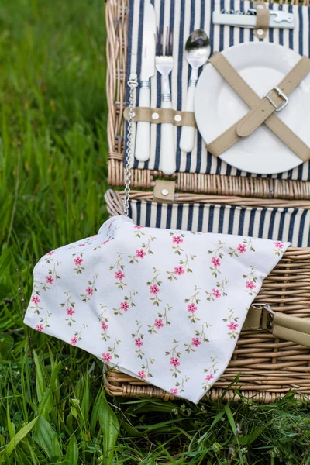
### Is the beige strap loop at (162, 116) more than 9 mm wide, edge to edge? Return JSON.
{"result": true}

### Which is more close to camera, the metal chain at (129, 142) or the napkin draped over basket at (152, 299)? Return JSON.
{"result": "napkin draped over basket"}

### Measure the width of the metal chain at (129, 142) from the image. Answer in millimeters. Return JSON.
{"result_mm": 6}

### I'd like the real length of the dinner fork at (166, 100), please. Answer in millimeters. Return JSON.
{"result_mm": 203}

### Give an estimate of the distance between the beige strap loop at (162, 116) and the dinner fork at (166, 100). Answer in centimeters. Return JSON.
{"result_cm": 2.3}

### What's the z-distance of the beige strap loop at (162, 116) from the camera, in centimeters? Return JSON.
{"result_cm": 114.0}

